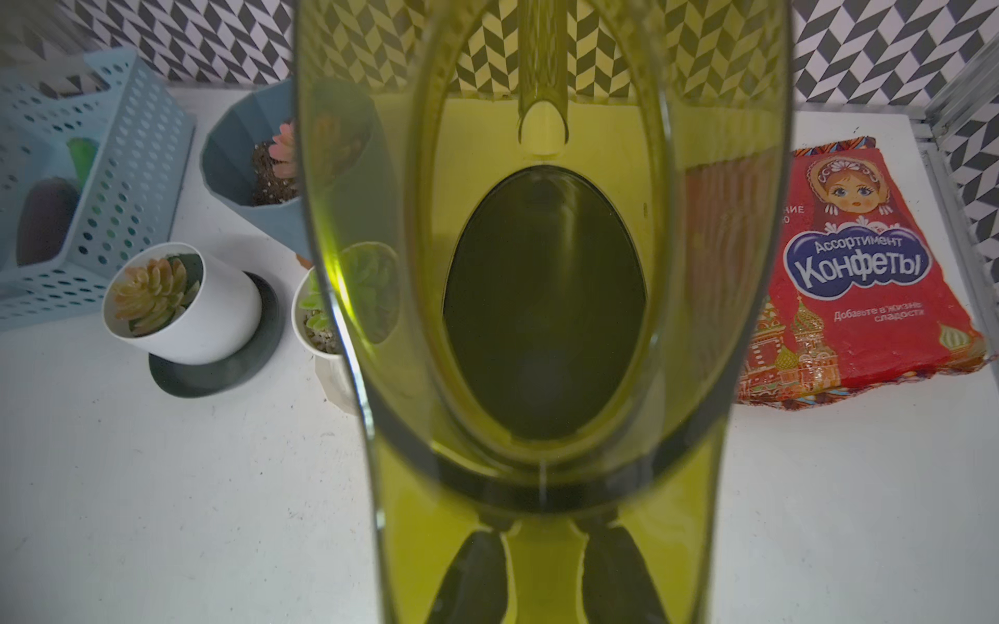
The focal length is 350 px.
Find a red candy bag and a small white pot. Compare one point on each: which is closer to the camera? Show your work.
Red candy bag: pixel (865, 321), depth ~ 29.5 cm
Small white pot: pixel (216, 323), depth ~ 32.7 cm
Comparison: 29.5 < 32.7
Answer: red candy bag
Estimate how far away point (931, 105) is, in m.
0.429
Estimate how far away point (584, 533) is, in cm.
8.1
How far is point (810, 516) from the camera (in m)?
0.285
